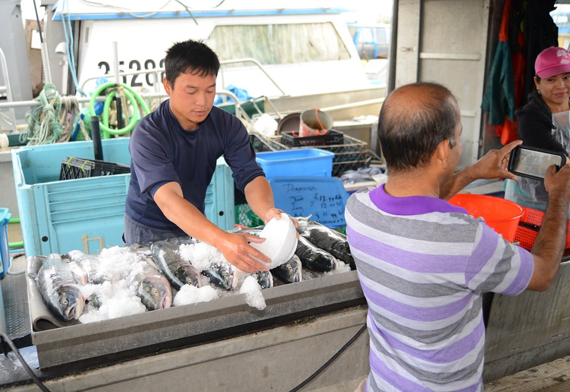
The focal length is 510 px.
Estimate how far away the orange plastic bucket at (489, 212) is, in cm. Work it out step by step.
Edge pixels: (451, 197), (514, 238)
Physical size ~ 35.5 cm
Apparent size = sqrt((514 - 451)**2 + (238 - 197)**2) = 75 px
Depth = focal length * physical size / apparent size = 510 * 35.5 / 75 = 241.4 cm
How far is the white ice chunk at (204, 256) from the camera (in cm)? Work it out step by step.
Edge pixels: (179, 246), (229, 265)
Physical size ~ 19.5 cm
Apparent size = sqrt((229 - 179)**2 + (265 - 246)**2) = 53 px
Depth = focal length * physical size / apparent size = 510 * 19.5 / 53 = 187.6 cm
